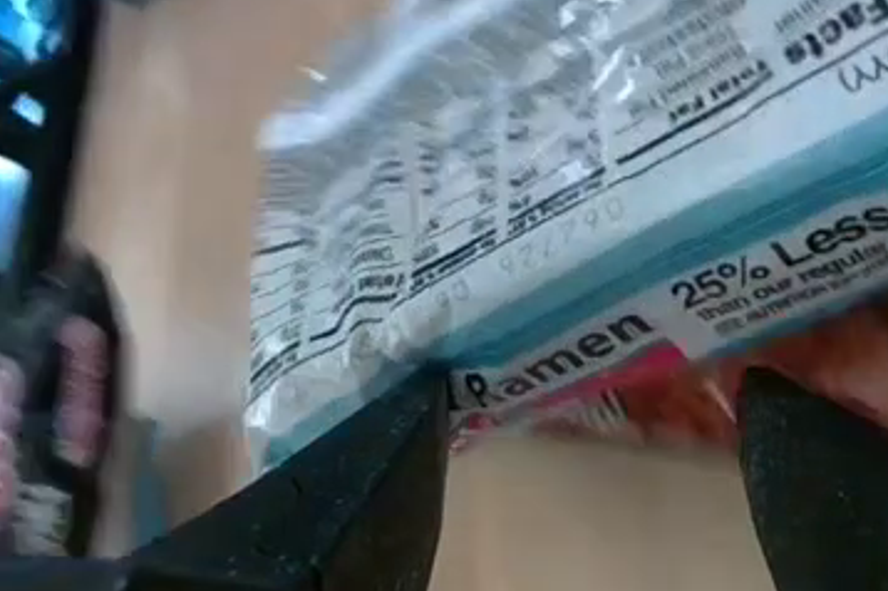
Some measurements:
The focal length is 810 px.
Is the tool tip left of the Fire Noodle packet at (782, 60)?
Yes.
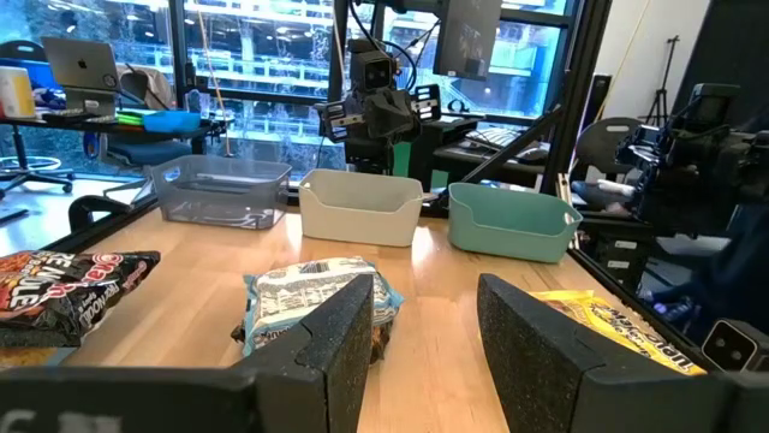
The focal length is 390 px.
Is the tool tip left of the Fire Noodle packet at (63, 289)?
No.
